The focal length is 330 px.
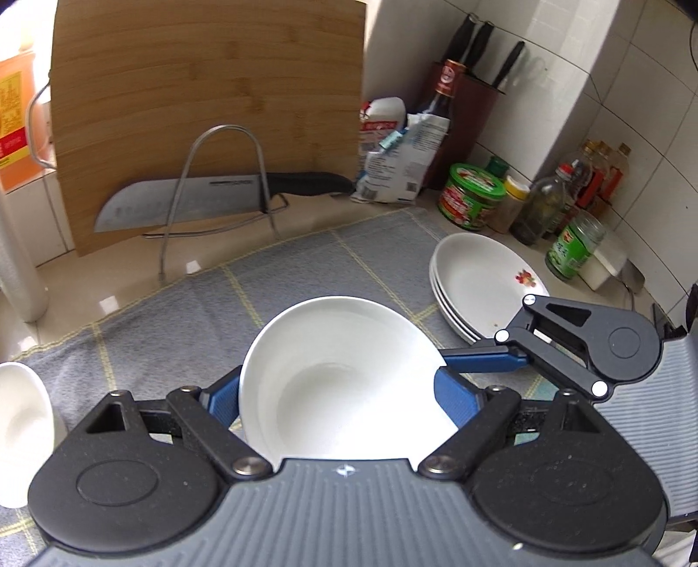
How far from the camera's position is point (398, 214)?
47.7cm

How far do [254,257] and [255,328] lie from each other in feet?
0.300

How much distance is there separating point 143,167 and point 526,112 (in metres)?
0.591

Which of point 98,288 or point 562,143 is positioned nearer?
point 98,288

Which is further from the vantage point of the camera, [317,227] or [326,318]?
[317,227]

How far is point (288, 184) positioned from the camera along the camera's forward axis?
13.12 inches

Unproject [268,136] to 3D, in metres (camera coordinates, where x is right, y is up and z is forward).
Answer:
(-0.082, 0.163, 0.306)

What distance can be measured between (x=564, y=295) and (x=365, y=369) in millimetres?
493

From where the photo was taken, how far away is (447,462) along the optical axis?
61 millimetres

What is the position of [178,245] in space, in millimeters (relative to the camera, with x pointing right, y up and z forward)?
(-190, 54, 331)

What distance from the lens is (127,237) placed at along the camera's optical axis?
0.252m

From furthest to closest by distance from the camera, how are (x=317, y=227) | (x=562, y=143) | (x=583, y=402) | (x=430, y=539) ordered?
(x=562, y=143), (x=317, y=227), (x=583, y=402), (x=430, y=539)

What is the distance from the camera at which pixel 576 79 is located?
0.352m

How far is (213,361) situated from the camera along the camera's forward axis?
25.8cm

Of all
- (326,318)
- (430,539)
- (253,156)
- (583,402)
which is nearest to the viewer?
(430,539)

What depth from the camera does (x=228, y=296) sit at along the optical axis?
1.005 feet

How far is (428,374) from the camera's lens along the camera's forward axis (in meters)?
0.159

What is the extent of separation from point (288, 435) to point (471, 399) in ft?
0.249

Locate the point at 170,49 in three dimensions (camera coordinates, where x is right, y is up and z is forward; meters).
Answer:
(-0.152, 0.210, 0.191)

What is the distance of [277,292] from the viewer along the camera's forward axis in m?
0.327

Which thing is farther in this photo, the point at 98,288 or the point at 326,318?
the point at 98,288

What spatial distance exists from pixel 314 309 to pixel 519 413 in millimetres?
99

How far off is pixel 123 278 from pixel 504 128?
645 millimetres
